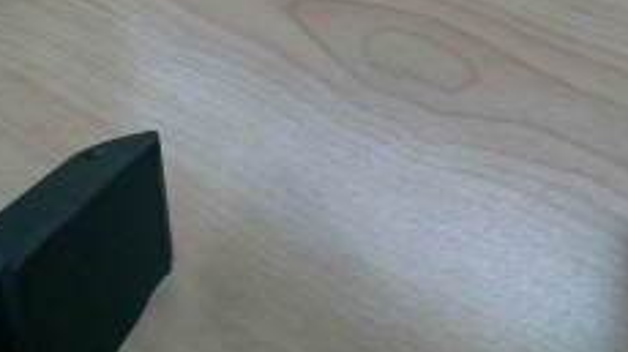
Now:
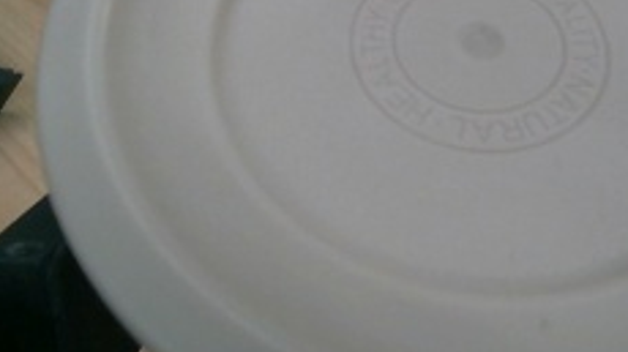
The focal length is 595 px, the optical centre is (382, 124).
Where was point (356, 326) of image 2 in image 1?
out of view
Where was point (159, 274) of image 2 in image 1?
out of view
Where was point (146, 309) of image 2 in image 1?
out of view
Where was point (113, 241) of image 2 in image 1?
out of view
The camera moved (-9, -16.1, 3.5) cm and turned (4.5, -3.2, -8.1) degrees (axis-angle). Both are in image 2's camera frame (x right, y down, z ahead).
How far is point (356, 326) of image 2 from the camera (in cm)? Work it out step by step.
Same point in image 1: out of view, so can't triangulate
Depth by eye ~ 6.1 cm
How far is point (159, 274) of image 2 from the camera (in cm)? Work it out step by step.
Same point in image 1: out of view, so can't triangulate
Depth by eye ~ 6.0 cm
